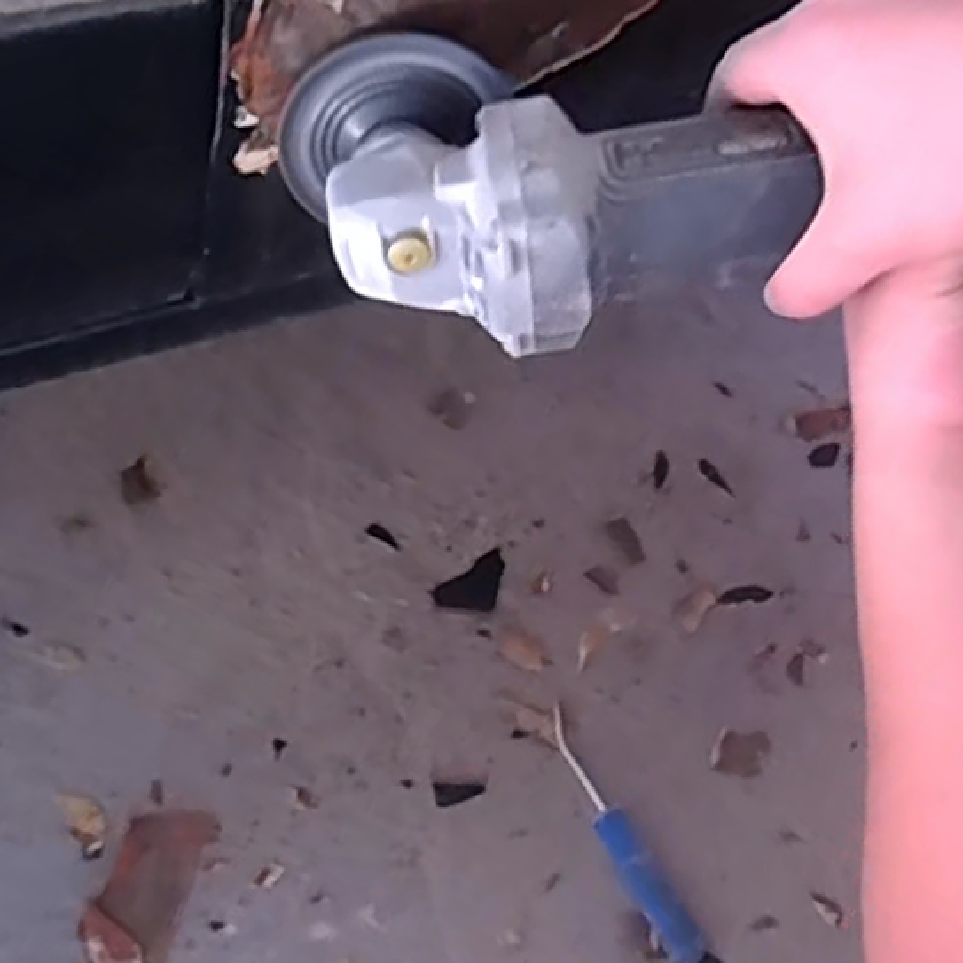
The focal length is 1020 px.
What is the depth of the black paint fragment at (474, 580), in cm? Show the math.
Opposite edges: (435, 606), (504, 560)
Real size ≈ 6.3 cm
Size in the image = sqrt((504 - 435)^2 + (606 - 560)^2) = 83 px
Distance from the camera = focal length * real size / size in the image = 1020 * 6.3 / 83 = 77.4 cm
